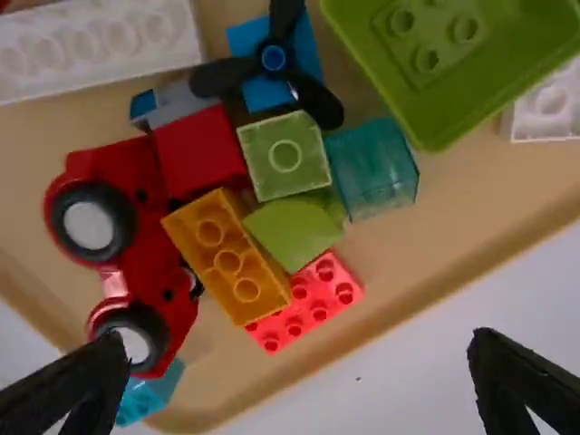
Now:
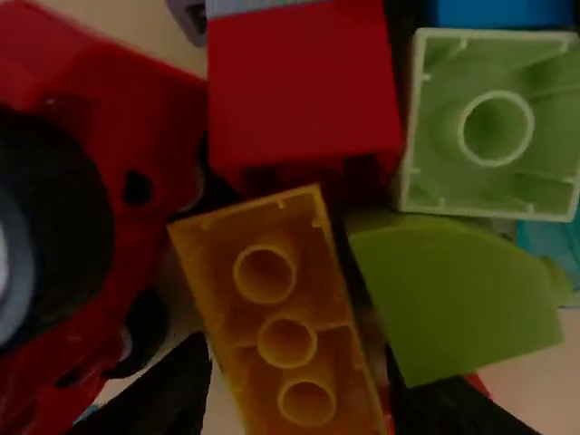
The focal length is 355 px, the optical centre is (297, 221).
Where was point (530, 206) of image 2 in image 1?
[312, 183]
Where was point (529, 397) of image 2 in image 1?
[378, 273]
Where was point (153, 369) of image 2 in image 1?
on the gripper
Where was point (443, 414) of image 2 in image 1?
on the gripper
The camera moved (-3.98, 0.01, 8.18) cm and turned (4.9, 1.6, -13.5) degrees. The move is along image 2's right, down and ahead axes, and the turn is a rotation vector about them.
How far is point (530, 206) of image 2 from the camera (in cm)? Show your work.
Match in image 1: (312, 183)
Lens distortion: small
Corrected for the turn = (312, 183) rotated by (-4.9, -1.6, 13.5) degrees = (307, 217)
Shift in x = 307 − 530 = -223 px
Pixels from centre = 307 − 297 = 10 px
Depth = (focal length × move right − pixels from centre × move ahead) ÷ shift = (355 × (-3.98) − 10 × 8.18) ÷ (-223) = (-1412.9 − 81.8) ÷ (-223) = -1494.7 ÷ (-223) = 6.7 cm
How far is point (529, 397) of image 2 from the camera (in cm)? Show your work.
Match in image 1: (378, 273)
Lens distortion: small
Corrected for the turn = (378, 273) rotated by (-4.9, -1.6, 13.5) degrees = (351, 321)
Shift in x = 351 − 529 = -178 px
Pixels from centre = 351 − 297 = 54 px
Depth = (focal length × move right − pixels from centre × move ahead) ÷ shift = (355 × (-3.98) − 54 × 8.18) ÷ (-178) = (-1412.9 − 441.72) ÷ (-178) = -1854.62 ÷ (-178) = 10.4 cm
